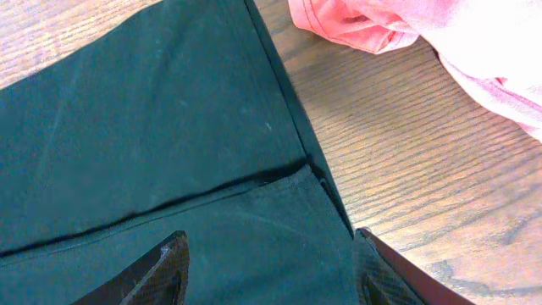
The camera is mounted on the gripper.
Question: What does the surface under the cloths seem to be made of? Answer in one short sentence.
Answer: It seems to be made of wood.

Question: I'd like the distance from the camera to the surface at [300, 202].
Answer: Around 22.5 centimetres.

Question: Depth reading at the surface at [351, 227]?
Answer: I'd say 22.3 centimetres.

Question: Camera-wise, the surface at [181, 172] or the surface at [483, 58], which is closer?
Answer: It looks like the surface at [483, 58] is nearer.

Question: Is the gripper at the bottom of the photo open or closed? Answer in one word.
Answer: Open

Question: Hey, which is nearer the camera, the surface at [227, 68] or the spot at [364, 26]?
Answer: The spot at [364, 26] is closer to the camera.

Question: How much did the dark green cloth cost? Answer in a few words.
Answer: Can't tell from the photo.

